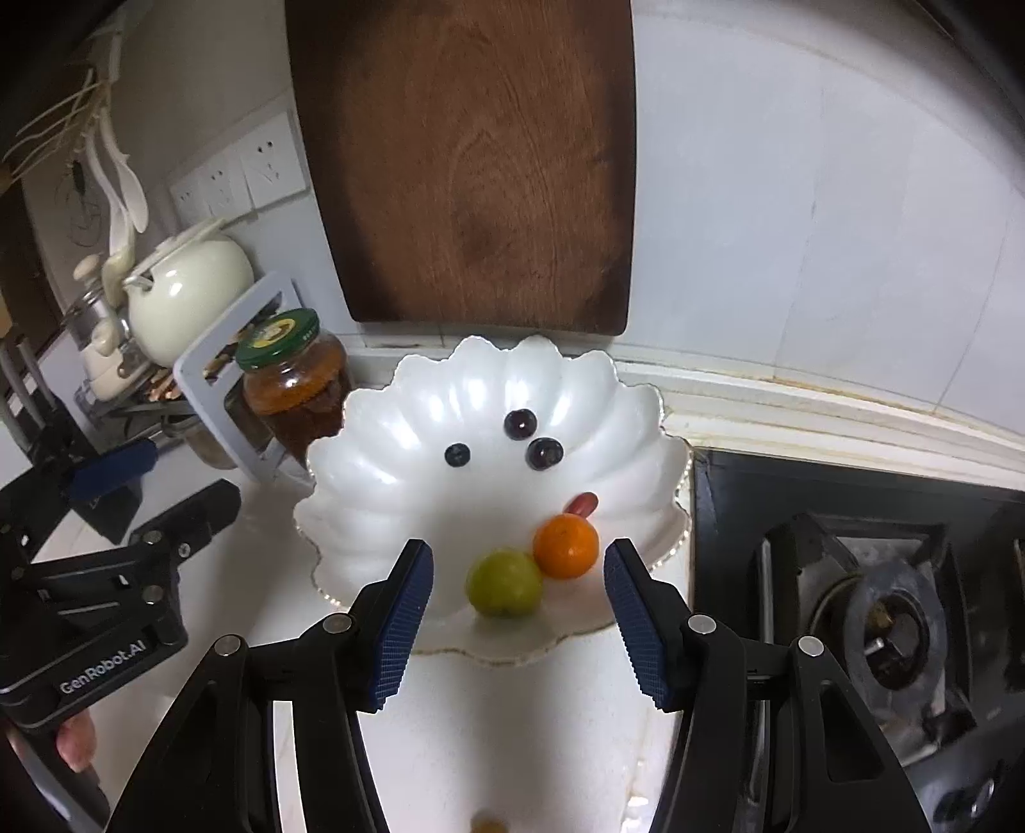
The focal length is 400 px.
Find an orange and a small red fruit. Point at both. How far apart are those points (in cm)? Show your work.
Orange: at (565, 548), depth ≈ 24.5 cm
Small red fruit: at (585, 503), depth ≈ 29.0 cm
Offset in the image plane ≈ 2.9 cm
Depth offset = 29.0 - 24.5 = 4.5 cm
Total distance = √(offset in the image plane² + depth offset²) = √(2.9² + 4.5²) = 5.4 cm
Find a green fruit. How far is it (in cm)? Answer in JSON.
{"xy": [505, 584], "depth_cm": 22.8}
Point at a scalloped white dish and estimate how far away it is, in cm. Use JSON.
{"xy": [385, 449], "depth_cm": 33.7}
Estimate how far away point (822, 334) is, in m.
0.27
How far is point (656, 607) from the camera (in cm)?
8.1
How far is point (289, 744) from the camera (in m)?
0.19
